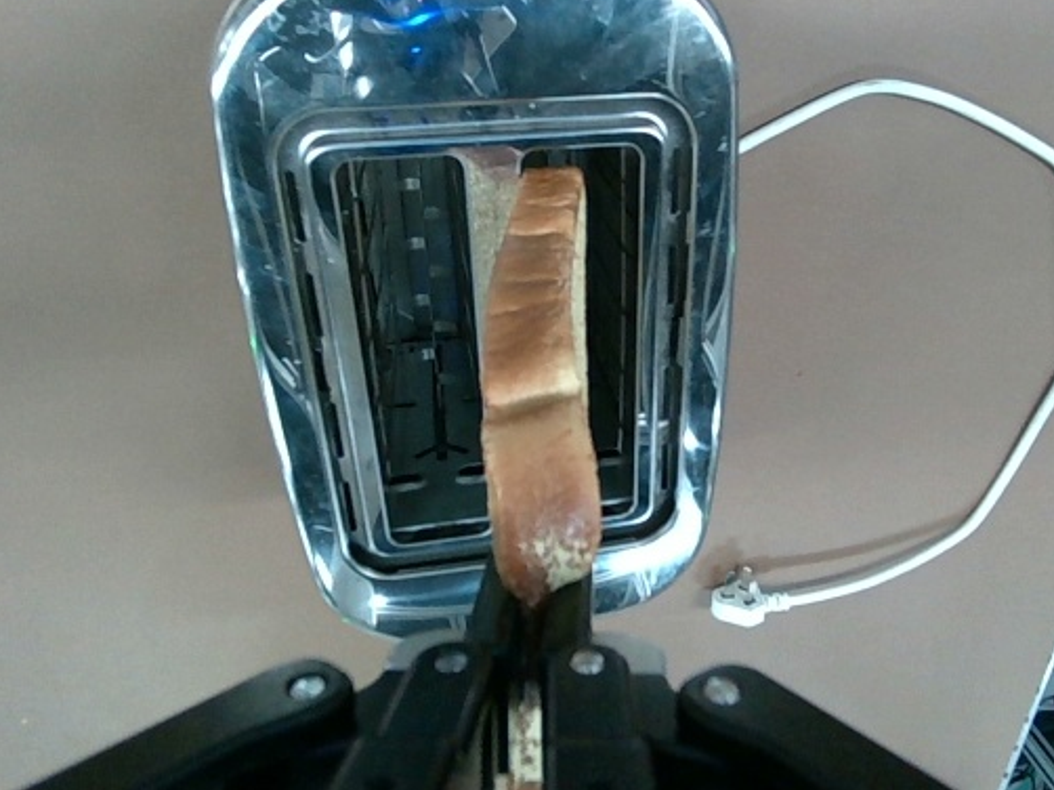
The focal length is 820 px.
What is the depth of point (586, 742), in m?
0.094
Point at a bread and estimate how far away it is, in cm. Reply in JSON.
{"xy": [534, 354], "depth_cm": 14.9}
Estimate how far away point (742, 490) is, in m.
0.549
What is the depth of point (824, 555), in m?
0.593
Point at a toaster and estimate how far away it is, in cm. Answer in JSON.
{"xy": [404, 70], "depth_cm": 21.6}
